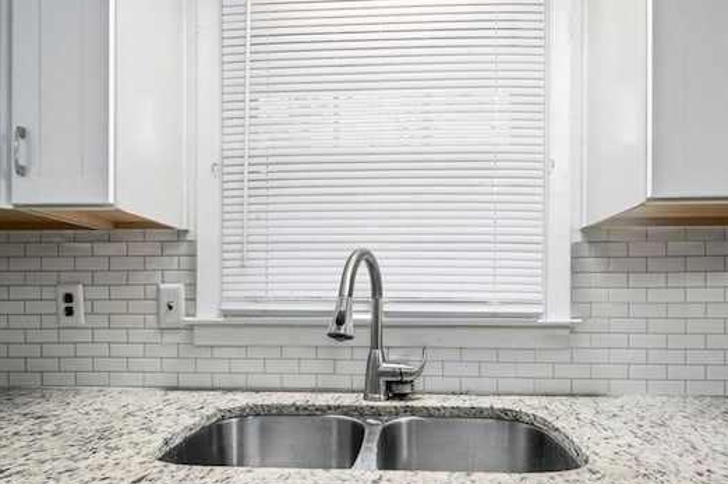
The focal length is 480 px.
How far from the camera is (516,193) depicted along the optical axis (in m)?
1.35

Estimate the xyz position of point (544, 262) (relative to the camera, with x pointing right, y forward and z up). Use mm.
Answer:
(507, 1333, -60)

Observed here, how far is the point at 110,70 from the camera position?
3.55 feet

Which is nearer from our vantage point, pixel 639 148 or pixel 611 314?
pixel 639 148

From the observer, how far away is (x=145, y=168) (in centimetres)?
122

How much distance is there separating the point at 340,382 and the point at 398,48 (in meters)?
0.97

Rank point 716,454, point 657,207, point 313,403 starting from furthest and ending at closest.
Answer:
point 313,403
point 657,207
point 716,454

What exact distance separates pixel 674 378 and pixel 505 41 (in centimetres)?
105

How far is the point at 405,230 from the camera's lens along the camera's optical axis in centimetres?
137

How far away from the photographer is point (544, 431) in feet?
3.63

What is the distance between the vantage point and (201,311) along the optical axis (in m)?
1.40

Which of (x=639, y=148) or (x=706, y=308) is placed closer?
(x=639, y=148)

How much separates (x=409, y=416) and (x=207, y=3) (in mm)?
1294

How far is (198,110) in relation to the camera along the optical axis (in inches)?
56.6

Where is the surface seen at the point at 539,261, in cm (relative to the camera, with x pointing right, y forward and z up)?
(49, 134, -6)

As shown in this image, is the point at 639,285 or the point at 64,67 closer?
the point at 64,67

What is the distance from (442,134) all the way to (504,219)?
0.30 metres

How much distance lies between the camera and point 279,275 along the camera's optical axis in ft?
4.58

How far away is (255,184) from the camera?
4.64 ft

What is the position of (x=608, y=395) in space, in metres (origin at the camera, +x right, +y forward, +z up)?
(0.68, 1.29, -0.42)

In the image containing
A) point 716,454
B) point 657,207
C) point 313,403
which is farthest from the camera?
point 313,403

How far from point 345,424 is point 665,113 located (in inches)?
40.0

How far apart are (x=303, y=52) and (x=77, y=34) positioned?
563 millimetres
